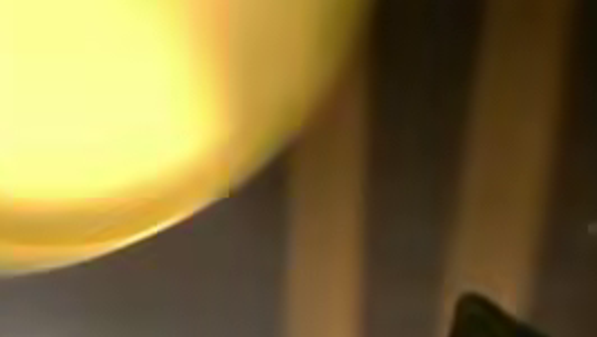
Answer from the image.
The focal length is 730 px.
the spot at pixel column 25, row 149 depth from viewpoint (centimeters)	20.4
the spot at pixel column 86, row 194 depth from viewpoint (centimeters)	20.4
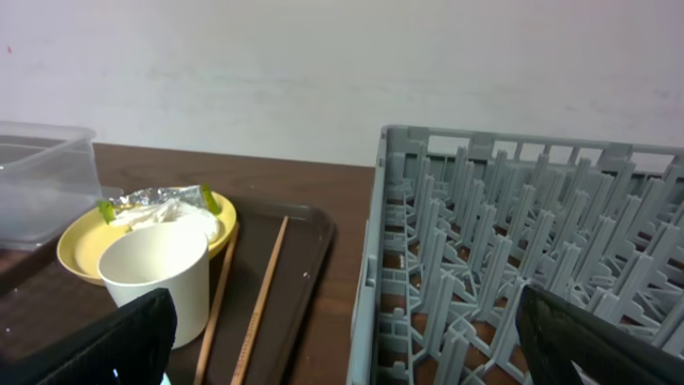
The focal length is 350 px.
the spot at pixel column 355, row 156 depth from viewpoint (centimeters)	62.6
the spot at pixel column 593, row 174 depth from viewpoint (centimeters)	49.9
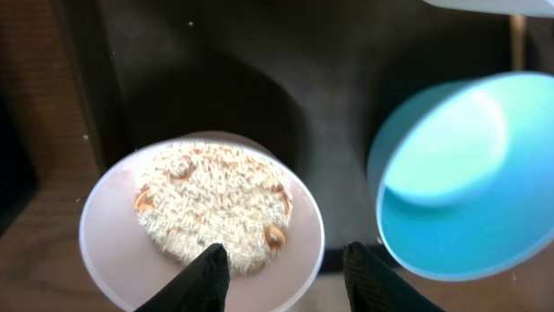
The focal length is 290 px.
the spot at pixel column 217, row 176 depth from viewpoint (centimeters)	17.1
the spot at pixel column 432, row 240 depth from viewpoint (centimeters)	18.5
